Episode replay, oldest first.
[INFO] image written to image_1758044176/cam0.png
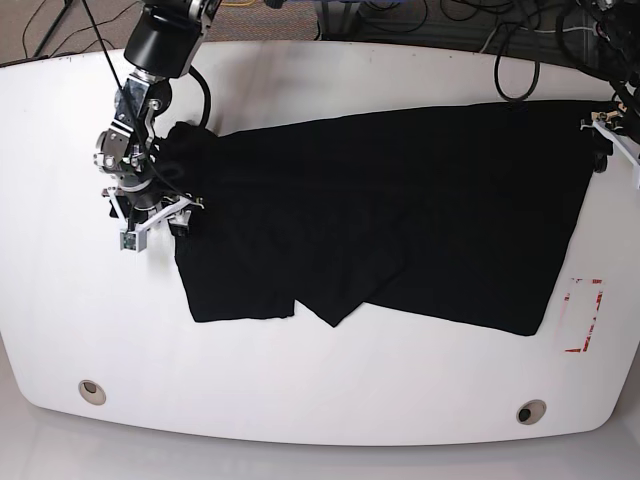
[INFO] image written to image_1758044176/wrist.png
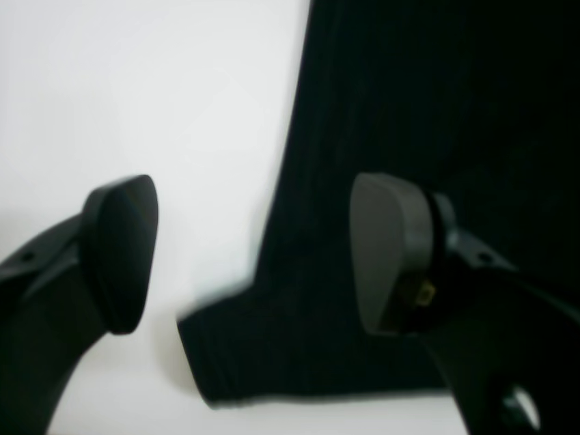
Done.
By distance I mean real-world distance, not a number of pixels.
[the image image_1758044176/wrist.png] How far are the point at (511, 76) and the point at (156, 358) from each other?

9.7 inches

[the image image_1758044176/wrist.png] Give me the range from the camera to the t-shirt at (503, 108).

7.4 inches

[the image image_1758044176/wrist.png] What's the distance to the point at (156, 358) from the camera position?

8.7 inches

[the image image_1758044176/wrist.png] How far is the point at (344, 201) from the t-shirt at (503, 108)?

3.5 inches

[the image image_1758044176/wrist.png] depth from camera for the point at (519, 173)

7.3 inches

